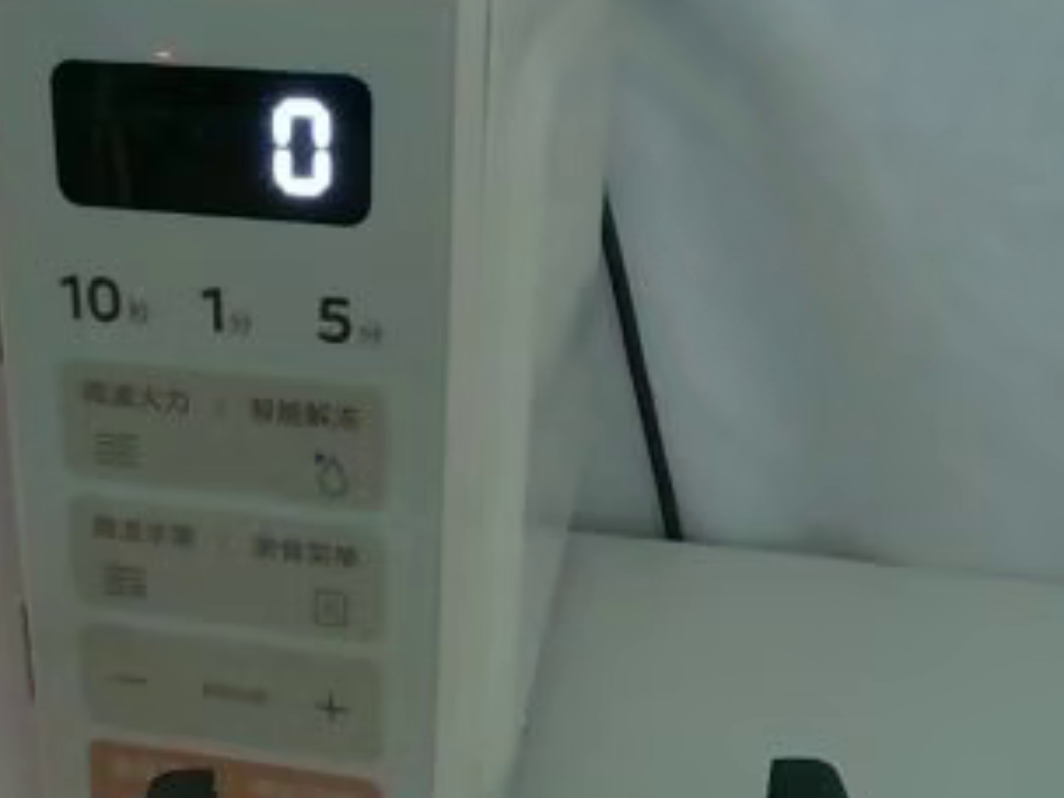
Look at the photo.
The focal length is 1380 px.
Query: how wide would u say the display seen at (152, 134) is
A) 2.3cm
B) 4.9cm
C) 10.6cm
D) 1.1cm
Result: A
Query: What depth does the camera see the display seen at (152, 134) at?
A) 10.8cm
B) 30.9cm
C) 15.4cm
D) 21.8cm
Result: D
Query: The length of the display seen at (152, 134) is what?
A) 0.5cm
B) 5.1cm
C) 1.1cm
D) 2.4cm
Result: B
